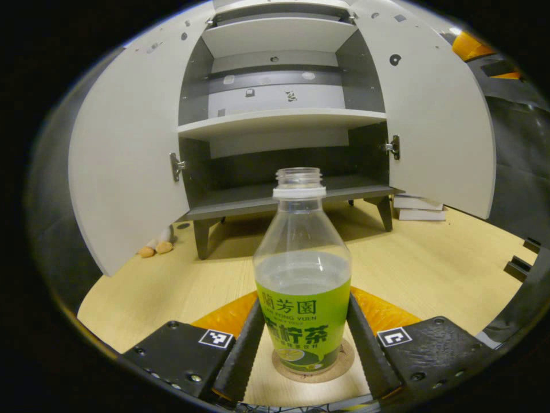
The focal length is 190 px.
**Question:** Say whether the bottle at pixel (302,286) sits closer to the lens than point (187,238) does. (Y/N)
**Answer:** Y

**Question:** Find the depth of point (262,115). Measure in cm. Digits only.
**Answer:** 29.2

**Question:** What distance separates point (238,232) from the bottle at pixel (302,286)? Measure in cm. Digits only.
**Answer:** 44.5

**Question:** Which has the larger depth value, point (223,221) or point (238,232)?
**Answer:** point (223,221)

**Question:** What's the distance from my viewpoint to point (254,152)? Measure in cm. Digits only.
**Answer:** 53.4

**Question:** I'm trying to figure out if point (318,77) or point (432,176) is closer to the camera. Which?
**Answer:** point (432,176)

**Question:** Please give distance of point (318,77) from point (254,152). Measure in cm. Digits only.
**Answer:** 39.7

